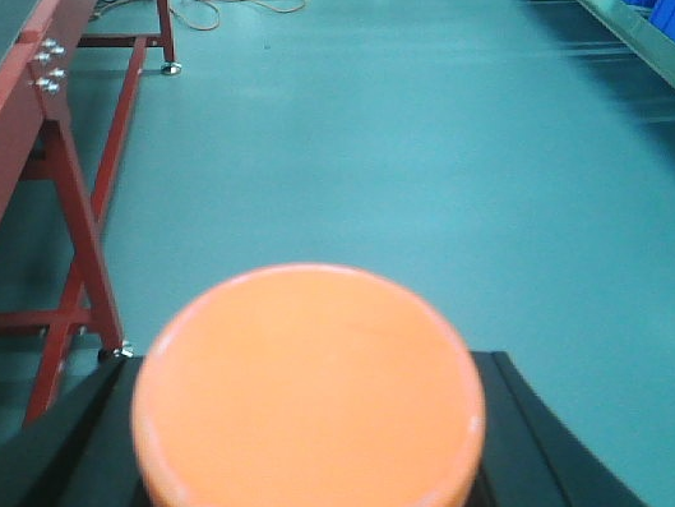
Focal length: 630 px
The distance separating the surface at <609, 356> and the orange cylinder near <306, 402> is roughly 153.6 centimeters.
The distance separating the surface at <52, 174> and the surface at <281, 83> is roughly 136.4 centimeters.
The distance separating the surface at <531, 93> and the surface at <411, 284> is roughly 107.4 centimeters.
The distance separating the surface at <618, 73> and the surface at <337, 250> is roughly 146.0 centimeters.
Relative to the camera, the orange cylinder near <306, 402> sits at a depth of 8.8 centimeters.
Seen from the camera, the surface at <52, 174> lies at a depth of 99.0 centimeters.
